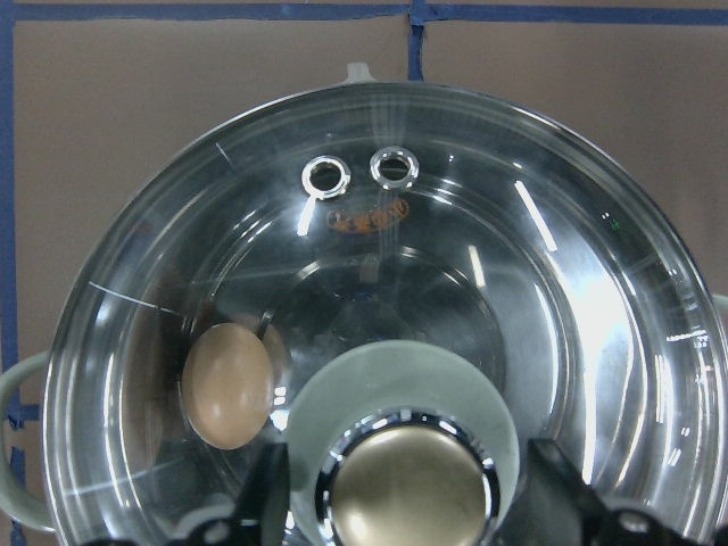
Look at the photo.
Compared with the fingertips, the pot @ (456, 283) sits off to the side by 3 centimeters right.
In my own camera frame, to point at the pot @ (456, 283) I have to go up.
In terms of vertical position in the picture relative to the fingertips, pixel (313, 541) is further down.
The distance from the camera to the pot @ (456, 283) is 27 centimeters.
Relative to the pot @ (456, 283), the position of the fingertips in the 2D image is lower.
